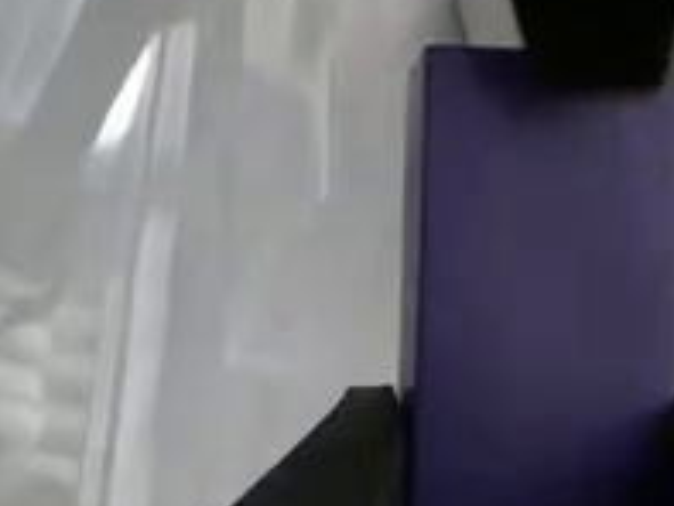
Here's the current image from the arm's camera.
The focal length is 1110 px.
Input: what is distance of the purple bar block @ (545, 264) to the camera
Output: 9.7 centimeters
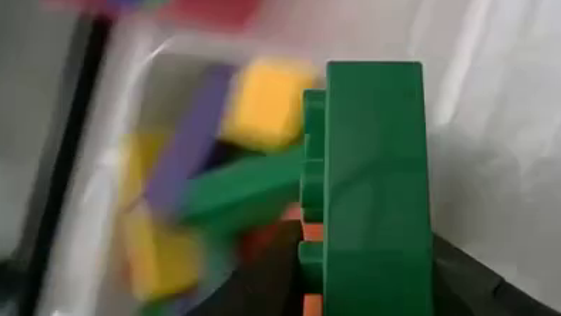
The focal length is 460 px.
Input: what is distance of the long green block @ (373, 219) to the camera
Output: 8.0 centimeters
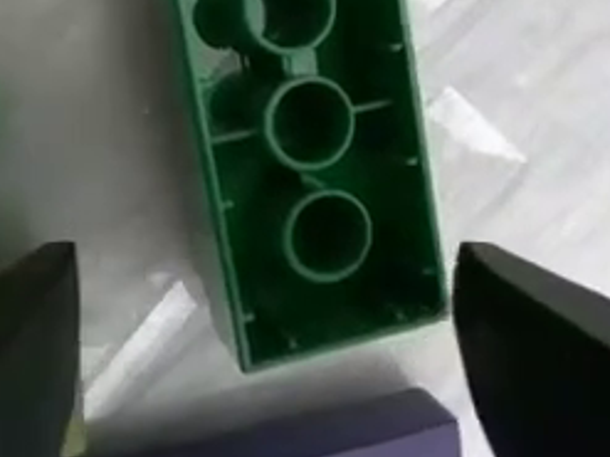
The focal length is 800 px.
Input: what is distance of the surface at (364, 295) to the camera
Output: 12.8 centimeters
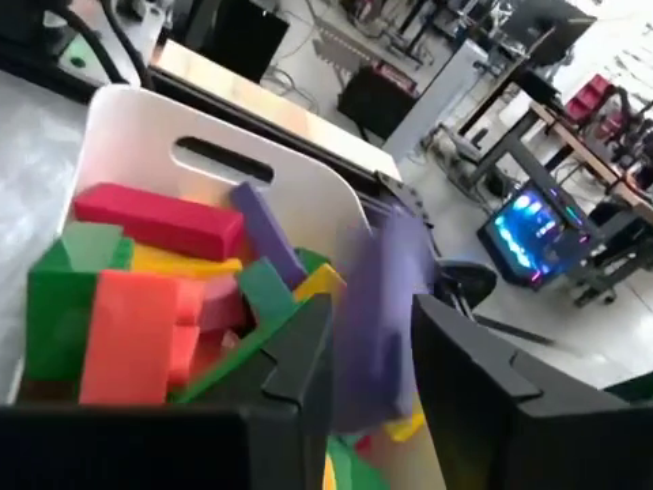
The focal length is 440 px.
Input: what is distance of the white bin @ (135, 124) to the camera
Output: 20.2 centimeters
